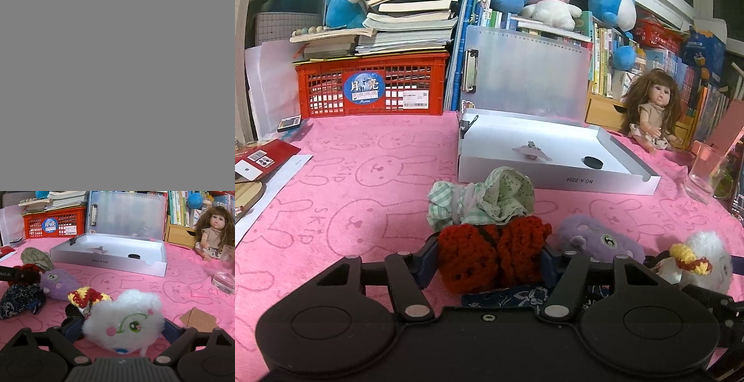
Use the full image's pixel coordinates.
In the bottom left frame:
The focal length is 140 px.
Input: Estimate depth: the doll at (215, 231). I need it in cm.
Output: 42.5 cm
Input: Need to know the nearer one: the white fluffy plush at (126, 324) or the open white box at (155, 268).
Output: the white fluffy plush
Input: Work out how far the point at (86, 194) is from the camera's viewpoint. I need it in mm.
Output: 505 mm
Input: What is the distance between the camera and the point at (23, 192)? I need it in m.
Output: 0.521 m
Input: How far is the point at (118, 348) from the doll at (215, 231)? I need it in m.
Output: 0.562 m
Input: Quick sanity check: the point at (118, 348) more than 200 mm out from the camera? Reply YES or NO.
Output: NO
